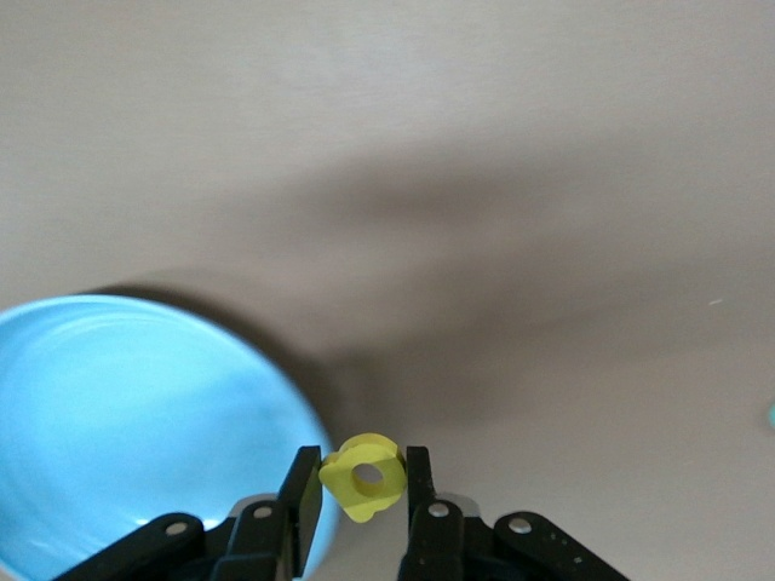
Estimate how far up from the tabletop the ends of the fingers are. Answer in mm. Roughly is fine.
72 millimetres
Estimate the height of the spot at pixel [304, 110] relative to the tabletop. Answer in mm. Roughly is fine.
0 millimetres
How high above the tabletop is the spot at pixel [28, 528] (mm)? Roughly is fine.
15 millimetres
